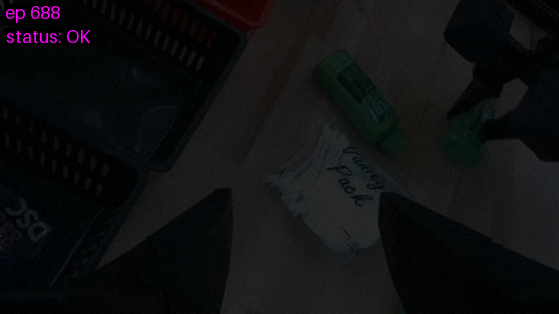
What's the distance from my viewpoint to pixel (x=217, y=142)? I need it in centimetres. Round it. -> 28
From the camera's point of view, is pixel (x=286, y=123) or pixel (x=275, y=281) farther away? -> pixel (x=286, y=123)
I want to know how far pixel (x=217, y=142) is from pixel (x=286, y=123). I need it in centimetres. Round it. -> 6
